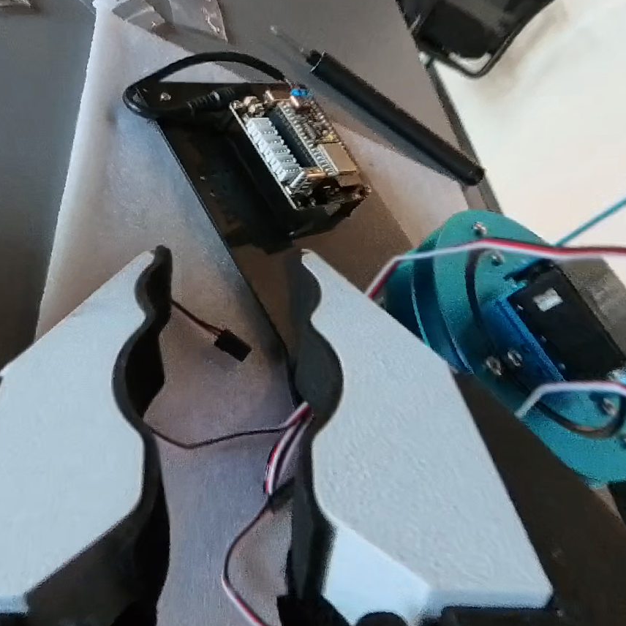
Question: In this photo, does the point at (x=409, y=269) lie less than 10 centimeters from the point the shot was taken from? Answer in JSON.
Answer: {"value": false}

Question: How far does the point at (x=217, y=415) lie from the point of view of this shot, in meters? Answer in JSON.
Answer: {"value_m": 0.229}

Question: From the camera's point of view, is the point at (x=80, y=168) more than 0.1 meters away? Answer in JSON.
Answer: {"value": true}

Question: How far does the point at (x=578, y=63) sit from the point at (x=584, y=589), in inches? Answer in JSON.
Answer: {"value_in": 121.2}

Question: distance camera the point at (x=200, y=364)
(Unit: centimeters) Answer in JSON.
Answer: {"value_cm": 23.6}

